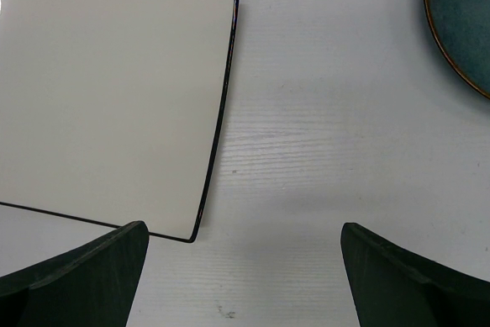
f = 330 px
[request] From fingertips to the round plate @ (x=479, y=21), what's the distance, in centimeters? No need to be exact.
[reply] 28
